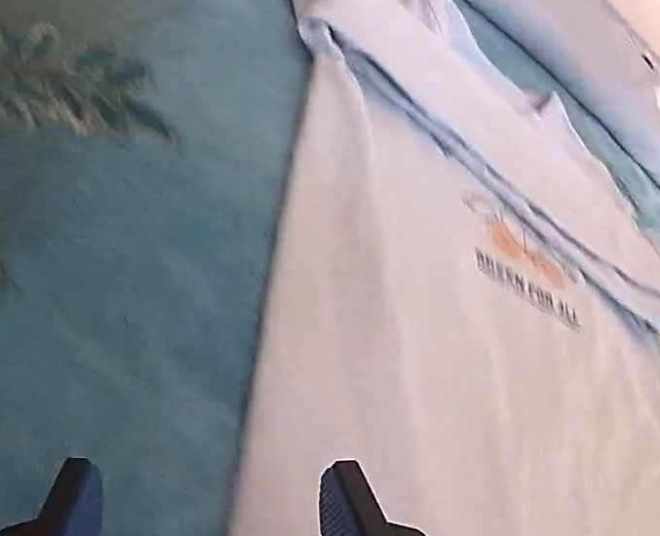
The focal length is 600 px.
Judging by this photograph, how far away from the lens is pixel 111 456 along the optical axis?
0.142 meters

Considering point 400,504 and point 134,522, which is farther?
point 400,504

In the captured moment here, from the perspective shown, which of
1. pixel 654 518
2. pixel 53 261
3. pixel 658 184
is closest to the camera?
pixel 53 261

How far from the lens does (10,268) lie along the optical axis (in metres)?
0.150

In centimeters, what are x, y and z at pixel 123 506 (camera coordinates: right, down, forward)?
(-5.0, 6.0, 13.8)

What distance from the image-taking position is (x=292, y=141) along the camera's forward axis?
10.25 inches

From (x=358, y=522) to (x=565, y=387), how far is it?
23.3 centimetres

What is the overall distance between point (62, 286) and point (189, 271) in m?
0.043

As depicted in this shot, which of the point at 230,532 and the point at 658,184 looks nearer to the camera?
the point at 230,532

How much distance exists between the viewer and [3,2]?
0.205m

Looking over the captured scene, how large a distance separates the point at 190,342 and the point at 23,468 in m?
0.064

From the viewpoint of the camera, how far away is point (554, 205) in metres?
0.397

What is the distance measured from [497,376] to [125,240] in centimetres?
17.0

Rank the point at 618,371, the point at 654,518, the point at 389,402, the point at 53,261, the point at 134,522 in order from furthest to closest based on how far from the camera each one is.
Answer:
1. the point at 618,371
2. the point at 654,518
3. the point at 389,402
4. the point at 53,261
5. the point at 134,522

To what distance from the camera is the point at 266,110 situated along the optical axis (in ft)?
0.857

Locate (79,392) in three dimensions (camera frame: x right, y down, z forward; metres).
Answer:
(-0.065, 0.032, 0.146)

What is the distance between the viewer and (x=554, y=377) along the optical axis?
0.962 ft

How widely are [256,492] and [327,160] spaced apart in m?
0.146

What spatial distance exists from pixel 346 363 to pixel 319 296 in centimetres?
2.6

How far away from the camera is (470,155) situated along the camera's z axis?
35.2 cm

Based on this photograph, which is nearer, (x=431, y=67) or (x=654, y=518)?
(x=654, y=518)

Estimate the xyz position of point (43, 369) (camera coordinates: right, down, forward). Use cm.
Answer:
(-7.3, 2.6, 14.2)

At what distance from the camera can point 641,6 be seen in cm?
167.2
